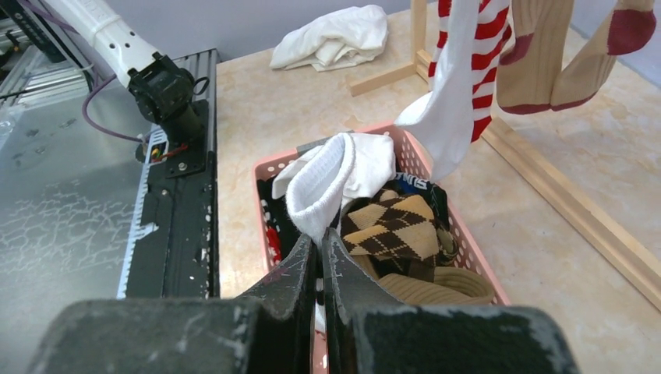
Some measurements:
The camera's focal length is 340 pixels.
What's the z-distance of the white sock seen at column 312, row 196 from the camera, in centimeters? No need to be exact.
14 centimeters, roughly.
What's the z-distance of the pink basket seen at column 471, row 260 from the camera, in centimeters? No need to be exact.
33 centimeters, roughly.
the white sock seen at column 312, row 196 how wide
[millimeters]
My estimate is 22 millimeters.
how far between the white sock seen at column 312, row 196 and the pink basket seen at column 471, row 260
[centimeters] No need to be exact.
Around 25 centimeters.
